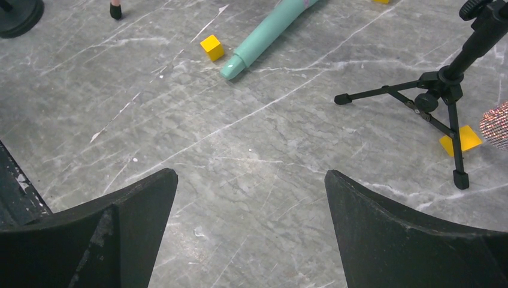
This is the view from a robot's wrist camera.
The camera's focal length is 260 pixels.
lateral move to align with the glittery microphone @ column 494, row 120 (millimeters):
right: 195
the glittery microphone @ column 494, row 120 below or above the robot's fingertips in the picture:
above
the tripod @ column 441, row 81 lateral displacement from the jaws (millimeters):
right: 188
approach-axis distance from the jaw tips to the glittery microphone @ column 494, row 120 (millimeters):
66
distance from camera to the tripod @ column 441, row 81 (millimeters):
258
